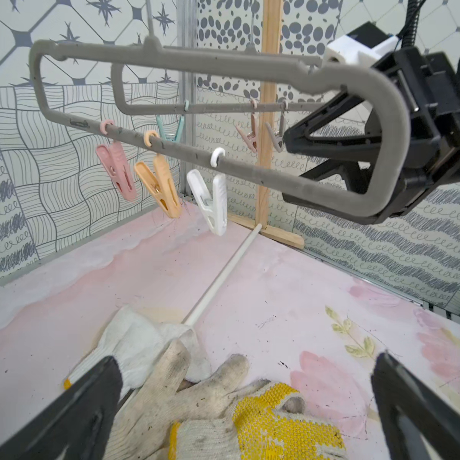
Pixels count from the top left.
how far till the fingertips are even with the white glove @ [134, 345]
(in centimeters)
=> approximately 15.8 cm
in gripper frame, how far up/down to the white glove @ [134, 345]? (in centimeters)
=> down by 18.1 cm
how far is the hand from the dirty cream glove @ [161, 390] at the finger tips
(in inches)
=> approximately 9.5 in
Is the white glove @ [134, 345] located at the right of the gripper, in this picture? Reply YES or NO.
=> NO
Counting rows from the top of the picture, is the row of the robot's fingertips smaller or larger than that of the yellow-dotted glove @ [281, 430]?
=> smaller
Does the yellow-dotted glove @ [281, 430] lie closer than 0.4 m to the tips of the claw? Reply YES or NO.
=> YES
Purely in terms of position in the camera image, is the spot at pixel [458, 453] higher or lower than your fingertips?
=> lower
